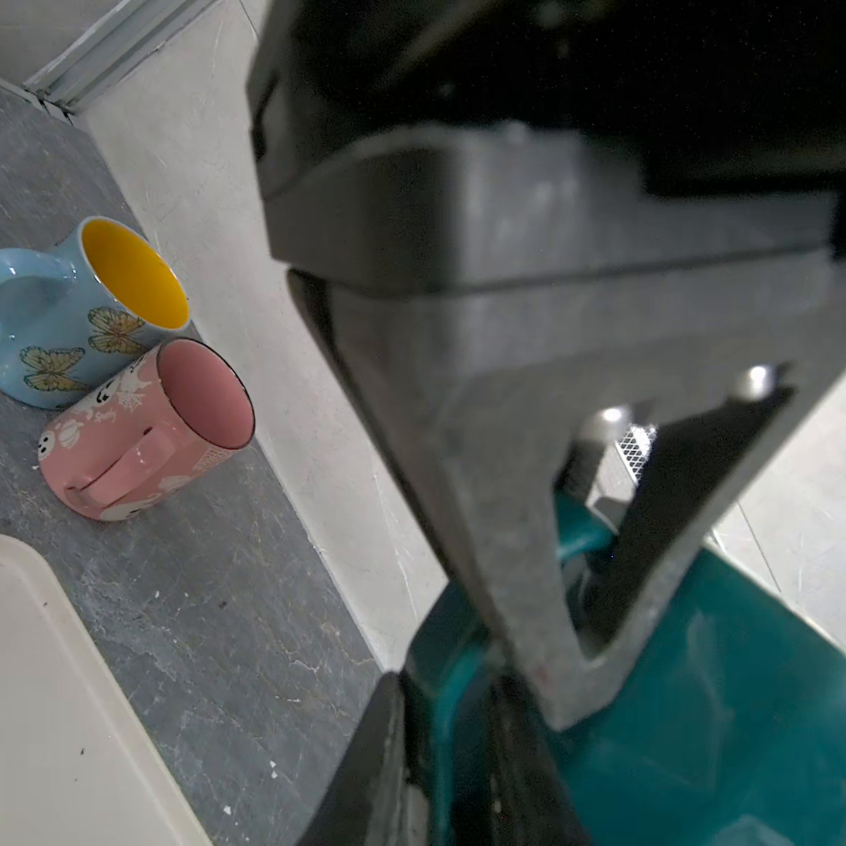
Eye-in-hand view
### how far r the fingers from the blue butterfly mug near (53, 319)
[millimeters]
343 mm in a straight line.

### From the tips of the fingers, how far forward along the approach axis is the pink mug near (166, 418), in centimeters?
21 cm forward.

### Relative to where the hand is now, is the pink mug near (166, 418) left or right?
Left for the pink mug near (166, 418).

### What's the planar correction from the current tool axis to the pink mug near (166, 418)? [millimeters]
It's 175 mm left and 46 mm down in the gripper's frame.

